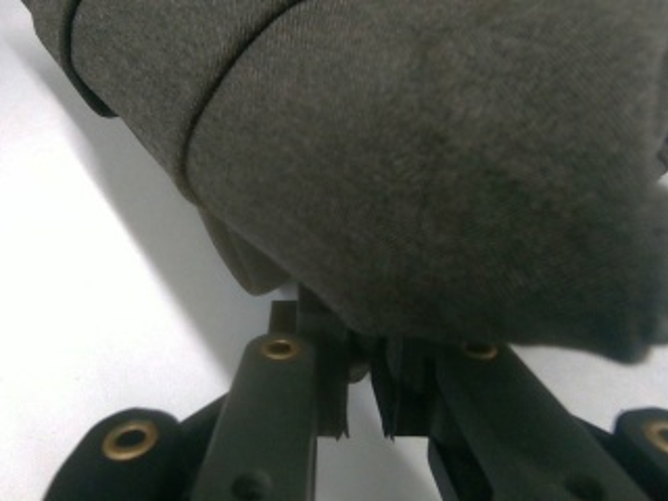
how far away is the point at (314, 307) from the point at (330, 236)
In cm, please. 2.1 centimeters
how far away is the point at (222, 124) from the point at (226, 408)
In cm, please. 4.1 centimeters
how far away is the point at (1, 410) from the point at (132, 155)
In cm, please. 9.3 centimeters
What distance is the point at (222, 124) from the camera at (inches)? 2.6 inches
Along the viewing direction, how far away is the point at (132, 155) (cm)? 16.3 centimeters
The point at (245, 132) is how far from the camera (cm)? 6.5 centimeters
